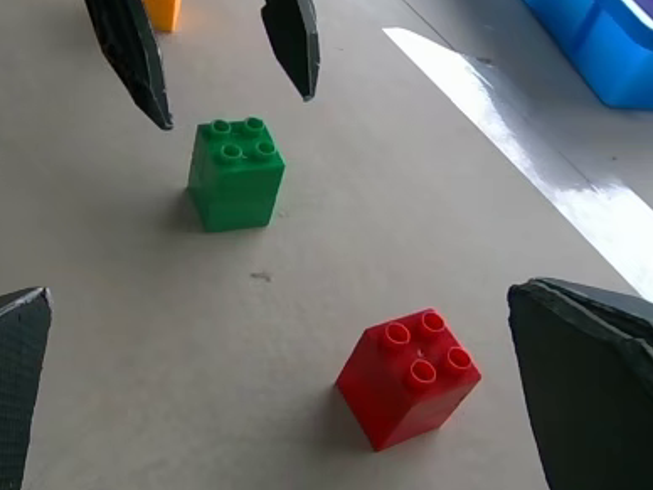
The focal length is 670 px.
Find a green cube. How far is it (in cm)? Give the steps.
Position in the image: (238, 165)
Endpoints: (236, 122), (236, 228)
Size in pixels = 228 - 122 = 106 px
True size ≈ 4.6 cm
Distance = focal length · true size / size in pixels = 670 · 4.6 / 106 = 29.1 cm
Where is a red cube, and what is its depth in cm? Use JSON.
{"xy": [409, 374], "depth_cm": 21.3}
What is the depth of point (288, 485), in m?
0.217
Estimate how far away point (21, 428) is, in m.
0.088
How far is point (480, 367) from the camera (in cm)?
26.7
